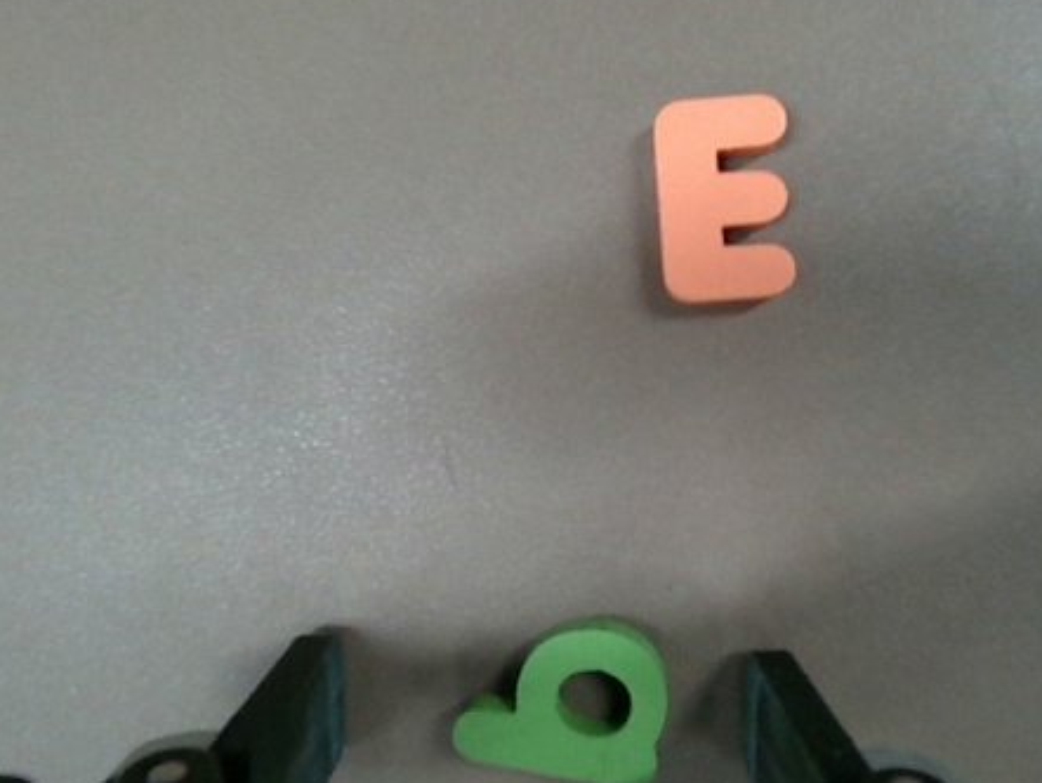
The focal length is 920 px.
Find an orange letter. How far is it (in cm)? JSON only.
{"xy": [708, 201], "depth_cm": 14.3}
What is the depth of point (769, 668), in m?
0.144
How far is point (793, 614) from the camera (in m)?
0.149
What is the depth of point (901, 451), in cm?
14.8
